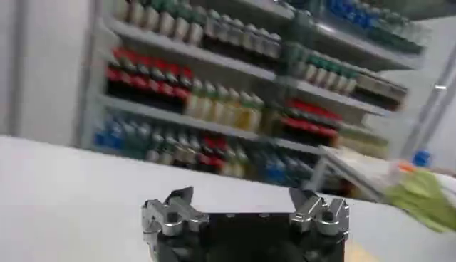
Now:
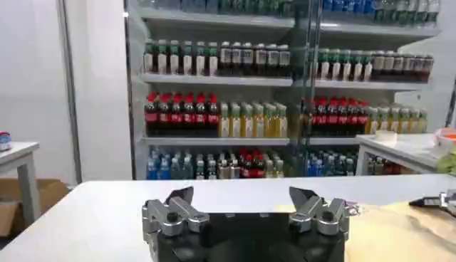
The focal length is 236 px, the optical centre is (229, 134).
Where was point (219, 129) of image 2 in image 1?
[186, 107]
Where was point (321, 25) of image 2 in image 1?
[319, 25]
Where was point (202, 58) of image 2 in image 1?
[186, 23]
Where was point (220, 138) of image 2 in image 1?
[186, 117]
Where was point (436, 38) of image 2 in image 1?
[416, 73]
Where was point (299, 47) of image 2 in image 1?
[290, 42]
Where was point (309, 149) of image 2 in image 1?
[273, 149]
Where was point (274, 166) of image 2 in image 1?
[236, 158]
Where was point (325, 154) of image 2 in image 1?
[287, 157]
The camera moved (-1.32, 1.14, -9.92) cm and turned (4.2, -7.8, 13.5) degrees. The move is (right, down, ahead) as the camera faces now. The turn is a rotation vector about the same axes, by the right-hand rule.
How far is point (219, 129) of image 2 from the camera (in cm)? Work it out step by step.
Same point in image 1: (186, 107)
Lens distortion: small
With the camera's turn undone = (186, 107) rotated by (-4.2, 7.8, -13.5) degrees = (215, 131)
Disparity in x = 215 - 219 = -4 px, too small to triangulate
Estimated depth: about 143.8 cm
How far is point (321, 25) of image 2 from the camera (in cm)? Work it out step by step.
Same point in image 1: (319, 25)
Lens distortion: small
With the camera's turn undone = (319, 25) rotated by (-4.2, 7.8, -13.5) degrees = (326, 18)
Disparity in y = 18 - 25 = -7 px, too small to triangulate
Estimated depth: about 140.4 cm
